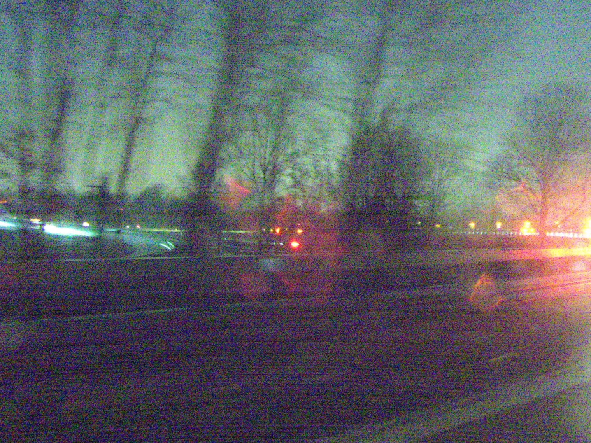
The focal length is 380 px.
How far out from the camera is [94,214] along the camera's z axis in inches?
524

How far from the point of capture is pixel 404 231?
115 feet

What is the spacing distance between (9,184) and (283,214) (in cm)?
1626

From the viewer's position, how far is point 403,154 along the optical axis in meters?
13.8

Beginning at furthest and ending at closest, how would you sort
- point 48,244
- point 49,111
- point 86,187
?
point 86,187, point 48,244, point 49,111

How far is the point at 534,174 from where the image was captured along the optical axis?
25.6 metres

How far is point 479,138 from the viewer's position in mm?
12235

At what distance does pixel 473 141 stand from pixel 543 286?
7.13 metres

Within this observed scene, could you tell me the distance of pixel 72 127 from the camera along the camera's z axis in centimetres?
827

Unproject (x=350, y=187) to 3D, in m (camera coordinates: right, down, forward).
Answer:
(2.00, -1.20, 14.06)

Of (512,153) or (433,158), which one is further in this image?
(512,153)

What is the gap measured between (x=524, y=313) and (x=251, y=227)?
38.0 m

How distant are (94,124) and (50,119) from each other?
768cm

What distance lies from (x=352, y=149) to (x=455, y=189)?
629 centimetres

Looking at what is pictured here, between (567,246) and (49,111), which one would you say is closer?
(567,246)

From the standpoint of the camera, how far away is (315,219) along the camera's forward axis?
36608 millimetres

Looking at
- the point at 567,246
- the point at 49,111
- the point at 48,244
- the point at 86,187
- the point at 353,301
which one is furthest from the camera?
the point at 86,187

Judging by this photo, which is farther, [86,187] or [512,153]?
[512,153]

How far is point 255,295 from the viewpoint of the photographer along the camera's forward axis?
57.0 ft

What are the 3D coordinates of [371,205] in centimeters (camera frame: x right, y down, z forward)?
(324, -66, 1648)

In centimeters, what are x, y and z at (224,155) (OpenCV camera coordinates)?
(-170, -151, 907)

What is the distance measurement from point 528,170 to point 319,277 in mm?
26555

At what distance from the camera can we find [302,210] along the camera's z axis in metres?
28.1
